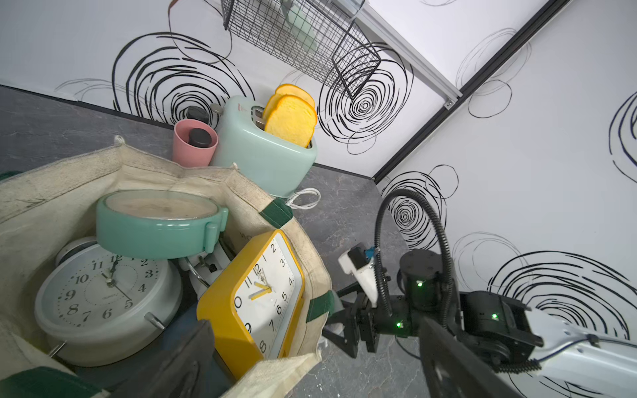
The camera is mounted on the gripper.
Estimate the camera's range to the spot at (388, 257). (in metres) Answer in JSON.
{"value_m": 0.736}
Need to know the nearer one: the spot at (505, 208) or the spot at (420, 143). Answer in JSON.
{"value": "spot at (505, 208)"}
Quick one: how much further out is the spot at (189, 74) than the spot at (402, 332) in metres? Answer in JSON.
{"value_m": 0.184}
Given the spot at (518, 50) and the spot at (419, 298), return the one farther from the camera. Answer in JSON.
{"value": "spot at (518, 50)"}
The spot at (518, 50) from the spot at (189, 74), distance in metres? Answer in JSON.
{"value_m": 0.951}
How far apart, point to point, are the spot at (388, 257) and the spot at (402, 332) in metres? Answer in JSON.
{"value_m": 0.414}
